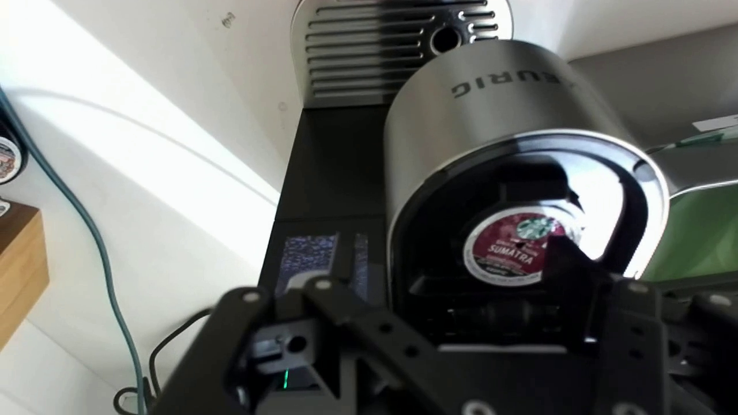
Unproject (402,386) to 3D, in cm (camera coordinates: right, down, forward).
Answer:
(0.6, 3.3, 7.7)

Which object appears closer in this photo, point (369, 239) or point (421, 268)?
point (421, 268)

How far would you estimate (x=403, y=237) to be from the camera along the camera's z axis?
0.19 m

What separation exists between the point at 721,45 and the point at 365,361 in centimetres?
47.2

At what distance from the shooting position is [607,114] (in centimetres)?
17.3

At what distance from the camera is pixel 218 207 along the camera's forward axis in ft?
1.82

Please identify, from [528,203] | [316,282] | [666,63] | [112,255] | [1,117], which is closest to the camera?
[316,282]

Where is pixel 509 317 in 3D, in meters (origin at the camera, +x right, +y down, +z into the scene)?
(0.069, 0.055, 0.213)

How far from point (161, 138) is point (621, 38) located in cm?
49.8

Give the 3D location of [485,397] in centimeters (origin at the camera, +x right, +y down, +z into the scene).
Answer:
(2.0, 3.2, 7.3)

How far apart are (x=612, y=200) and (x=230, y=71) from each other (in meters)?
0.38

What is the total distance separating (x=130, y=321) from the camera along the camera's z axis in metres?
0.72

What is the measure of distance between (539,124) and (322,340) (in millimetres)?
108

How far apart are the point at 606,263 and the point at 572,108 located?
8.6cm

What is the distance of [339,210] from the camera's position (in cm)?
30.2

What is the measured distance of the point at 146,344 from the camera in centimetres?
77.5

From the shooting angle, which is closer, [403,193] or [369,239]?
[403,193]

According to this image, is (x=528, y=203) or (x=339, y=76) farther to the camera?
(x=339, y=76)

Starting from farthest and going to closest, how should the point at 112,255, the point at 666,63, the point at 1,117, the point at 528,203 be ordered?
the point at 112,255 → the point at 1,117 → the point at 666,63 → the point at 528,203

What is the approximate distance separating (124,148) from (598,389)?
1.786ft

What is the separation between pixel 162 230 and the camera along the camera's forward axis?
1.911ft

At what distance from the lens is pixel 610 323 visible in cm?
9.8

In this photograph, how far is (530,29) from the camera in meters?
0.41
